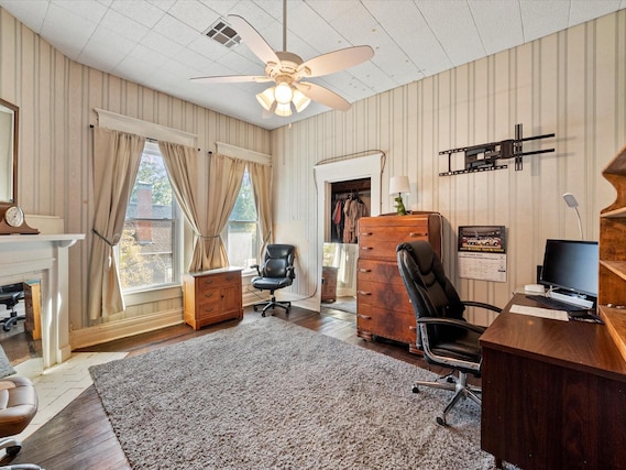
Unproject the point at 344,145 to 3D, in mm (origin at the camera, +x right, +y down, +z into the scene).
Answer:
(461, -1296, 4085)

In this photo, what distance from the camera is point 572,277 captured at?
6.61 feet

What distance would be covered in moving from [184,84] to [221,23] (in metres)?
1.27

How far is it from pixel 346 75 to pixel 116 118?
8.80 feet

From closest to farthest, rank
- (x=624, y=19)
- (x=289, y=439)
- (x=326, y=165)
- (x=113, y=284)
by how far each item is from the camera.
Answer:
(x=289, y=439), (x=624, y=19), (x=113, y=284), (x=326, y=165)

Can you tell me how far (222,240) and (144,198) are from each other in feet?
3.98

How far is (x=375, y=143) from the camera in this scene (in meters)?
3.76

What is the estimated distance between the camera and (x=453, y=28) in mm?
2465

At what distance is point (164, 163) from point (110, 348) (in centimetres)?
225

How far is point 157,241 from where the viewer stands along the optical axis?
370cm

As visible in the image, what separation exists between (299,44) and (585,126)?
2.62 metres

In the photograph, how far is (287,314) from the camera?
4218 mm

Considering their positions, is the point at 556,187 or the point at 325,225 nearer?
the point at 556,187

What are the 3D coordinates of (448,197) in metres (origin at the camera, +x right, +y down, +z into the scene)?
(1.52, -0.42, 3.17)

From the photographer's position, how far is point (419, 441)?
167cm

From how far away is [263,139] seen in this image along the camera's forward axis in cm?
493

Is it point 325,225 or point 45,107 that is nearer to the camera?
point 45,107

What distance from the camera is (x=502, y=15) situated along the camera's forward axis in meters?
2.34

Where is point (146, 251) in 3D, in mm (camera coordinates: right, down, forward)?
(-2151, 213, 3596)

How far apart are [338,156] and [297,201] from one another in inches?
40.2

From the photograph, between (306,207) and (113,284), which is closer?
(113,284)

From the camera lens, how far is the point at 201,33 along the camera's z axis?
2.50m

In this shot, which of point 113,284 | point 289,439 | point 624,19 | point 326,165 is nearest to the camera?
point 289,439
